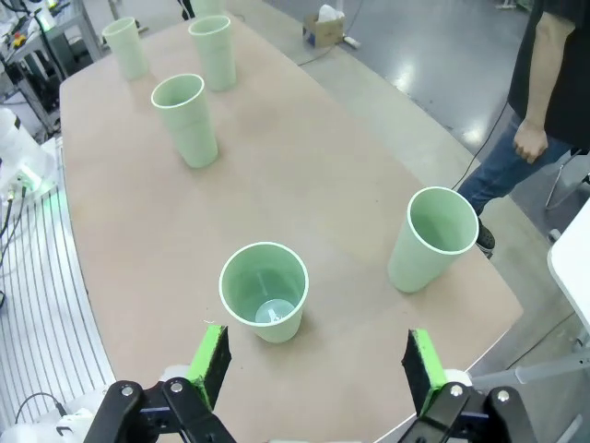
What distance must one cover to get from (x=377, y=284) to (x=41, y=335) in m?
0.729

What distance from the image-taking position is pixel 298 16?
2.687 meters

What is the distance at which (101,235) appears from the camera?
53.3 cm

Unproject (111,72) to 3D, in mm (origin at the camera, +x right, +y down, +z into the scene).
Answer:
(-546, -476, 789)

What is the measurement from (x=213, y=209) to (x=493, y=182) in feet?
3.219

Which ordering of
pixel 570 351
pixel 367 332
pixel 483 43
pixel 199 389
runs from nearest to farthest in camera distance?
pixel 199 389 → pixel 367 332 → pixel 570 351 → pixel 483 43

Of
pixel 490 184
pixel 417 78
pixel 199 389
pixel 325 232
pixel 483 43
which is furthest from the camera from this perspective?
pixel 483 43

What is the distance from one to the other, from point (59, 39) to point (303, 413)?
298.6 cm

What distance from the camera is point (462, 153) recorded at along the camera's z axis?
71.63 inches

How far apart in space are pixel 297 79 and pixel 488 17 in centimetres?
387.7

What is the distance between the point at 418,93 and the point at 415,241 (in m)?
2.136

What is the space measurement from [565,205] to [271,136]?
2.030 m

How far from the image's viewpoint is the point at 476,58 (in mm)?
2363

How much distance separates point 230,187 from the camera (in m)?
0.571

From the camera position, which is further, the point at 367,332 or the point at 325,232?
the point at 325,232

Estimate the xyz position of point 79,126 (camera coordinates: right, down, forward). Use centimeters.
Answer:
(-54.7, -26.9, 68.1)

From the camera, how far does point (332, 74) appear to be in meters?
2.178

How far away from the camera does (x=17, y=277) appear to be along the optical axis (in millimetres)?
639

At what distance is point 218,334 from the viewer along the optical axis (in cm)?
12.3

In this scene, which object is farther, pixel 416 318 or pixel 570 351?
pixel 570 351

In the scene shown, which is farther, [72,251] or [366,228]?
[72,251]

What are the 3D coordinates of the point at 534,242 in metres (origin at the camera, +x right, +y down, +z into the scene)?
(1.317, 0.049, 1.489)

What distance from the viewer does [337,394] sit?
1.338ft
